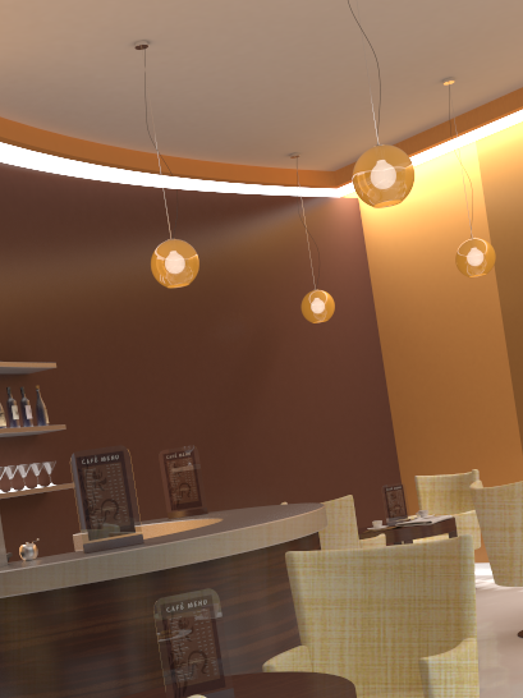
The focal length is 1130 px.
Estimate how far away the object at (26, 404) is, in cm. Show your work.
Edges: (23, 387), (29, 426)
Real span ≈ 27.9 cm
Span in the image = √((29 − 23)² + (426 − 387)²) = 39 px
Depth = focal length × real span ÷ span in the image = 1130 × 27.9 ÷ 39 = 808.4 cm
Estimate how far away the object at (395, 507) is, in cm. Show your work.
Edges: (389, 484), (394, 525)
Real span ≈ 33.6 cm
Span in the image = √((394 − 389)² + (525 − 484)²) = 41 px
Depth = focal length × real span ÷ span in the image = 1130 × 33.6 ÷ 41 = 926.0 cm
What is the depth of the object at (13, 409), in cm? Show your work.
Edges: (9, 386), (16, 427)
Real span ≈ 28.7 cm
Span in the image = √((16 − 9)² + (427 − 386)²) = 42 px
Depth = focal length × real span ÷ span in the image = 1130 × 28.7 ÷ 42 = 772.2 cm
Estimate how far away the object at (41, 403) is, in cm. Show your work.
Edges: (38, 385), (43, 425)
Real span ≈ 29.0 cm
Span in the image = √((43 − 38)² + (425 − 385)²) = 40 px
Depth = focal length × real span ÷ span in the image = 1130 × 29.0 ÷ 40 = 819.2 cm
